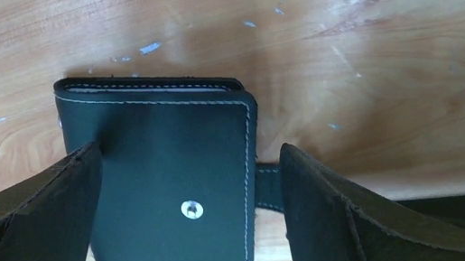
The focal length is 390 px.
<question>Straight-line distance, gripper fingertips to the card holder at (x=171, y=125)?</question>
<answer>The fingertips are 0.012 m from the card holder at (x=171, y=125).</answer>
